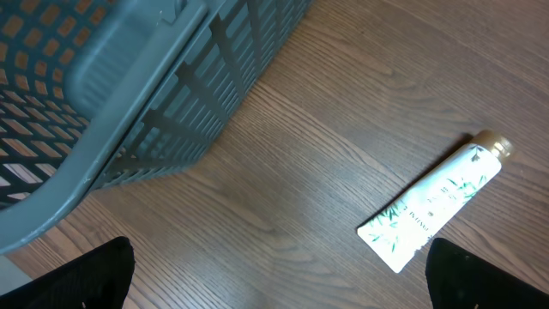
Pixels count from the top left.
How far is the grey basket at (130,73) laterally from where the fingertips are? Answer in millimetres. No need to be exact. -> 72 left
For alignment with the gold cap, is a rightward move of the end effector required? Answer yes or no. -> yes
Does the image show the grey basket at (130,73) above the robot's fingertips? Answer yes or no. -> yes
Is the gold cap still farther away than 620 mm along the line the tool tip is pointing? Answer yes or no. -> no
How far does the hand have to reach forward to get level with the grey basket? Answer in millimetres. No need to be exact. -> 73
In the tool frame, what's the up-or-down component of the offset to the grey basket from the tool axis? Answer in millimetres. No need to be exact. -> 48 up
